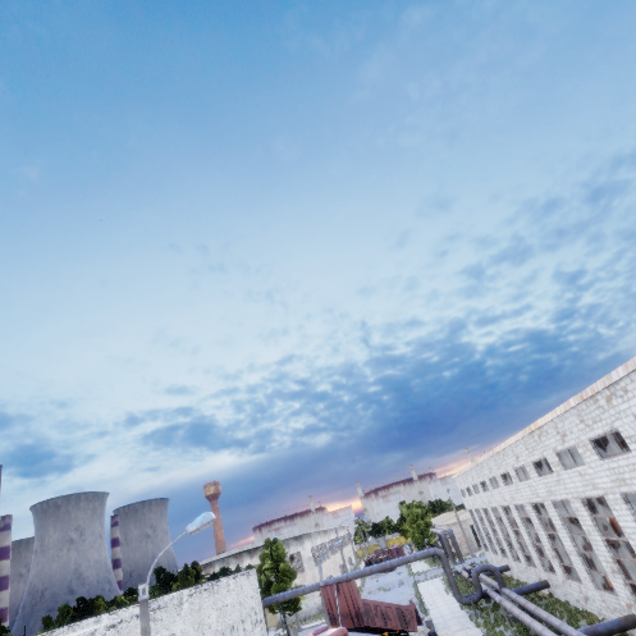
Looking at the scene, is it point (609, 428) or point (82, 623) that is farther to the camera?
point (82, 623)

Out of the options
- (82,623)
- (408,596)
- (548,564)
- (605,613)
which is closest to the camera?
(605,613)

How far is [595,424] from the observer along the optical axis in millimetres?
19188

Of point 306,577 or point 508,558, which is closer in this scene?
point 508,558

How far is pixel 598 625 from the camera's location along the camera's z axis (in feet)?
69.4

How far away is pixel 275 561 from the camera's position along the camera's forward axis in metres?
42.0

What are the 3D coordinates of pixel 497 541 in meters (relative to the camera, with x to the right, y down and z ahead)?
(19.75, 24.86, 45.40)

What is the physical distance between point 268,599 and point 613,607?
86.9 ft

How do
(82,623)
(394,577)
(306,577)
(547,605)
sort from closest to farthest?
(547,605) < (82,623) < (306,577) < (394,577)

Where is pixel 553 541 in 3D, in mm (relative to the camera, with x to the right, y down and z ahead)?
(17281, 16538, 30293)

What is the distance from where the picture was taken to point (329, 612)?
27.9 m

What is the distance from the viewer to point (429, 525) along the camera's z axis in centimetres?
7034

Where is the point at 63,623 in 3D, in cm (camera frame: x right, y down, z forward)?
(-2910, 3498, 4565)

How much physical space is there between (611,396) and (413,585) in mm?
47376

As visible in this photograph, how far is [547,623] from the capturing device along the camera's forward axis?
2458 centimetres

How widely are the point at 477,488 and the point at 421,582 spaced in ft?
60.0

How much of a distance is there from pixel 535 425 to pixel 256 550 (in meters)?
47.6

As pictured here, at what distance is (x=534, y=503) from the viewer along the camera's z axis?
102 ft

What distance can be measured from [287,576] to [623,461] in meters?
34.7

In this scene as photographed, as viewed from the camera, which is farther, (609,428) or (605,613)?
(605,613)

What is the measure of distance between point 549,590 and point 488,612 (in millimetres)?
5174

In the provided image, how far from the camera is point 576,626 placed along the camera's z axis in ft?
81.4

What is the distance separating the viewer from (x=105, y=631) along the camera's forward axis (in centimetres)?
1710
